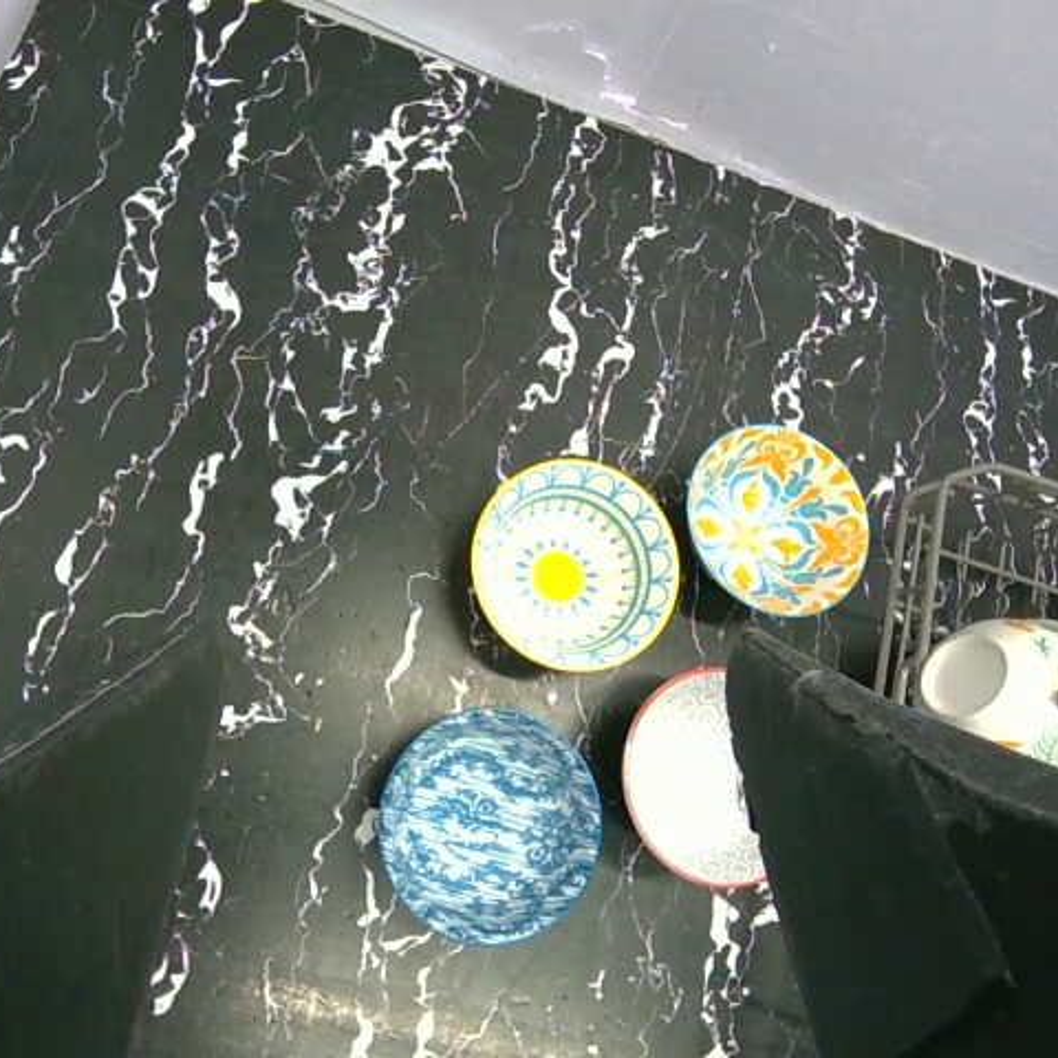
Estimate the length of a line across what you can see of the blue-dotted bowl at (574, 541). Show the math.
Physical size ≈ 12.2 cm
Opposite edges: (575, 459), (575, 671)
Size in the image = 671 − 459 = 212 px
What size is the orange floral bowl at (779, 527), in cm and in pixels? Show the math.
Physical size ≈ 11.8 cm
Opposite edges: (776, 426), (776, 613)
Size in the image = 613 − 426 = 187 px
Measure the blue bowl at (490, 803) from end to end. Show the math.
Physical size ≈ 11.7 cm
Opposite edges: (490, 708), (490, 944)
Size in the image = 944 − 708 = 236 px
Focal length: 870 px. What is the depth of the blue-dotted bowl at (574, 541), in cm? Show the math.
Distance from the camera = focal length × physical size ÷ size in the image = 870 × 12.2 ÷ 212 = 50.1 cm
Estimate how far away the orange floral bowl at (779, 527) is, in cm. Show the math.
Distance from the camera = focal length × physical size ÷ size in the image = 870 × 11.8 ÷ 187 = 54.9 cm
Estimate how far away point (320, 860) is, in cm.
47.5
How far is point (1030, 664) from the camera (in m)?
0.47
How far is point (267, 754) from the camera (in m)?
0.48
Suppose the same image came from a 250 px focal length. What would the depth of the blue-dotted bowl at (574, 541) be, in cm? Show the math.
Distance from the camera = focal length × physical size ÷ size in the image = 250 × 12.2 ÷ 212 = 14.4 cm
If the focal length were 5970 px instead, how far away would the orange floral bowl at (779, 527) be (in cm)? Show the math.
Distance from the camera = focal length × physical size ÷ size in the image = 5970 × 11.8 ÷ 187 = 376.7 cm
